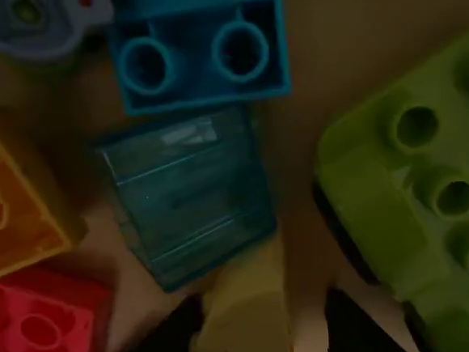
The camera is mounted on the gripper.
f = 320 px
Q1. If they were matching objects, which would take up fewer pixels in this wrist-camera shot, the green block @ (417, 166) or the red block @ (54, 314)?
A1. the red block

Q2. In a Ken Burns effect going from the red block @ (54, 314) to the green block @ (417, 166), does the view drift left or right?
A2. right

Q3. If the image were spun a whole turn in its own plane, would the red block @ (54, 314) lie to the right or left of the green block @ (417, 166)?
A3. left

